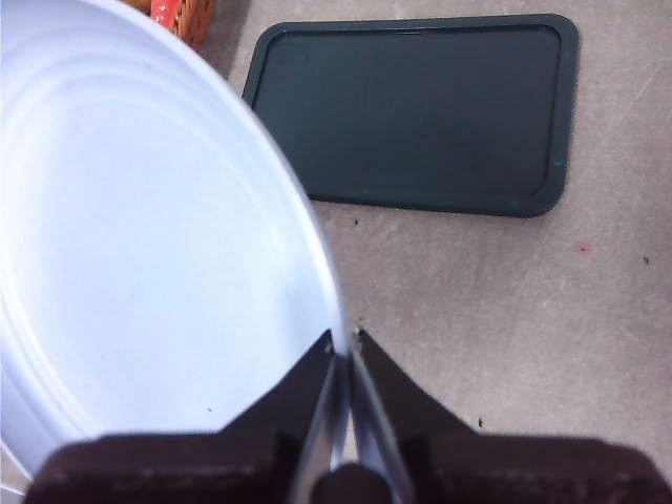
approx. length of the dark tray:
27 cm.
